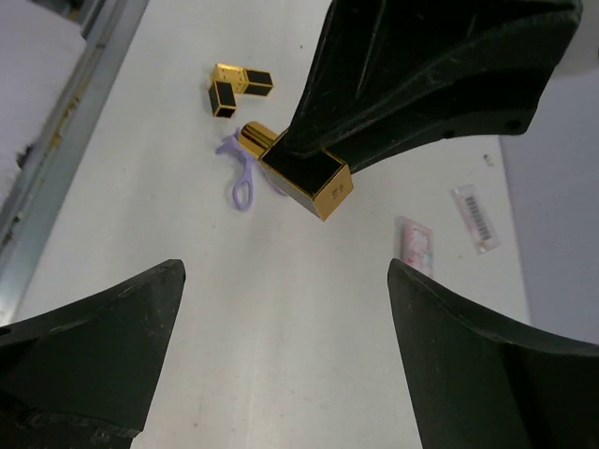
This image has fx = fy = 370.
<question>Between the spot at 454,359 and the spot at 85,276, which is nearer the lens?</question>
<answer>the spot at 454,359</answer>
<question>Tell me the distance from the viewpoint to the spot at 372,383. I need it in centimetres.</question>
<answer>41.9 cm</answer>
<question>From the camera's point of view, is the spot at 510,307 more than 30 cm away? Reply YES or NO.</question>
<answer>YES</answer>
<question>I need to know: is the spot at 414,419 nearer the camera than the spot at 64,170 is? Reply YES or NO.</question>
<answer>NO</answer>
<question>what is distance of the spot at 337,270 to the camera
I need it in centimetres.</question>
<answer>44.7 cm</answer>
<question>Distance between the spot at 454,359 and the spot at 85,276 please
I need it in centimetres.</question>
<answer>31.0 cm</answer>
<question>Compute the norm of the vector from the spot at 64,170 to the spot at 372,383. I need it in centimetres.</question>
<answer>38.7 cm</answer>
